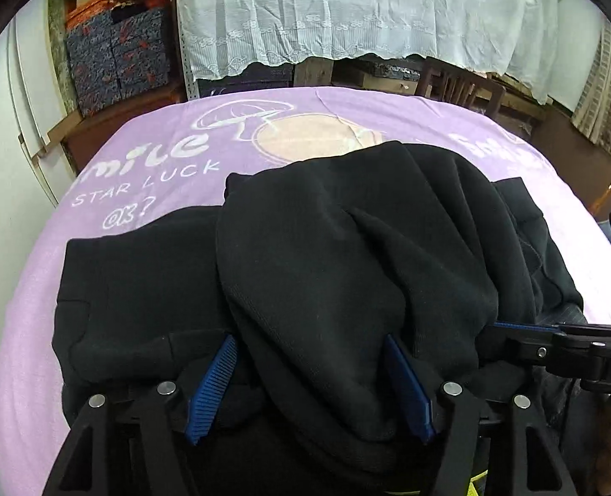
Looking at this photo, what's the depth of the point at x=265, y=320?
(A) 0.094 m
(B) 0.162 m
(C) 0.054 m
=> A
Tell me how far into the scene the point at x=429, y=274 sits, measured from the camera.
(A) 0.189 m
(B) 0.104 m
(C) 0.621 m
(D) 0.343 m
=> B
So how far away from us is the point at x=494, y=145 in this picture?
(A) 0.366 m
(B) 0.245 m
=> A
